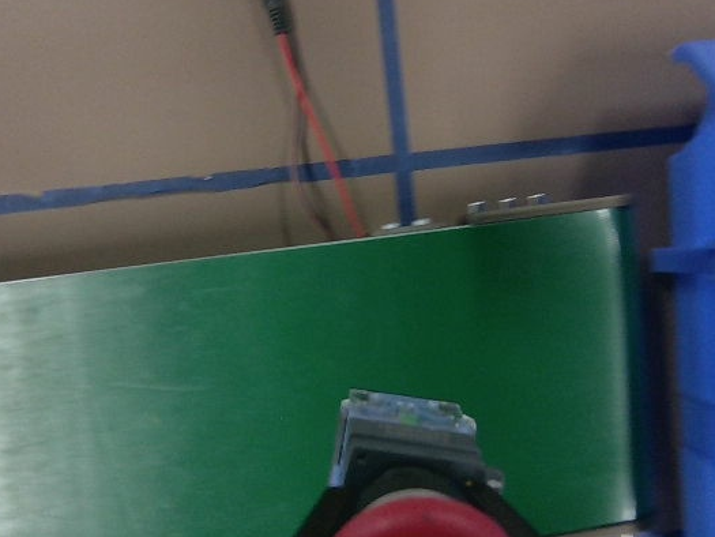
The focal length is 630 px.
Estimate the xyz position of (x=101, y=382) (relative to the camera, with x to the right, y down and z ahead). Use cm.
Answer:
(-11.3, 5.0, 27.9)

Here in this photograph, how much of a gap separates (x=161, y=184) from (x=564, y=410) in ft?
0.782

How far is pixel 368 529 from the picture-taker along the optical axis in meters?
0.117

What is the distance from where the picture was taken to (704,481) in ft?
1.133

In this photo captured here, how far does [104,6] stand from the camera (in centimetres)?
34.1

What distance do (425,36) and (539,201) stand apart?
0.366ft

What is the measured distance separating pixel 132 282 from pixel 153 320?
0.062ft

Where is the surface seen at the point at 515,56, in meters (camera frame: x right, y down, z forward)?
(0.089, -0.119, 0.359)

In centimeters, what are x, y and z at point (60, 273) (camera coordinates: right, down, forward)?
(-16.1, 0.3, 34.4)

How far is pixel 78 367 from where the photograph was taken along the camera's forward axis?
0.914ft

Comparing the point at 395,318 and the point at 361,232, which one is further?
the point at 361,232

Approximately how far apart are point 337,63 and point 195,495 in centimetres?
23.4

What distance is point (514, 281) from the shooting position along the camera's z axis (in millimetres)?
292

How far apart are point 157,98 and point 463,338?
207mm

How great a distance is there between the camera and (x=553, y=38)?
36.0 cm

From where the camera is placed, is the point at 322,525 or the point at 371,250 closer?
the point at 322,525

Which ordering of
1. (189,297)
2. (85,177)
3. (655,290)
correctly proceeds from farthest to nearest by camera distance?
(655,290), (85,177), (189,297)

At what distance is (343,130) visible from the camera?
1.158ft

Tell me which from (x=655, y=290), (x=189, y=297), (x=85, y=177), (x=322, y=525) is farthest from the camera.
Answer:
(x=655, y=290)

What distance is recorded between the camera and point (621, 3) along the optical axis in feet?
1.188

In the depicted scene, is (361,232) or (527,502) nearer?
(527,502)

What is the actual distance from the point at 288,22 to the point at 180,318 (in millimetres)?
172

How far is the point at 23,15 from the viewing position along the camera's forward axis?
33.8cm
